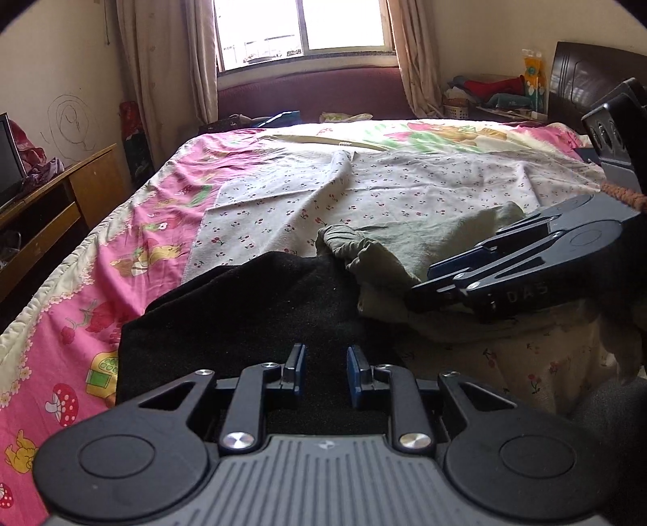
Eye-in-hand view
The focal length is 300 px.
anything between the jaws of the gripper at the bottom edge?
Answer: no, nothing gripped
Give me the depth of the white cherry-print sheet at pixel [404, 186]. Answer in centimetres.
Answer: 52.1
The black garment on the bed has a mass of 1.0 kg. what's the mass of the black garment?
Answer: The black garment's mass is 1.0 kg.
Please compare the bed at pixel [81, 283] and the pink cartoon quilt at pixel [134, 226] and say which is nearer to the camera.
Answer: bed
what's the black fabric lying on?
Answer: the bed
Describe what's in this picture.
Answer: A bedroom with clothes on a bed covered in pink cartoon-print bedding, a curtained window behind it, and black robot grippers in the foreground and at the right.
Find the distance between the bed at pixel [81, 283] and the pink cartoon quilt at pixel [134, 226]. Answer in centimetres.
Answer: 19.9
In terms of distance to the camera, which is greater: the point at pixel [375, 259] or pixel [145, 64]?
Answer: pixel [145, 64]
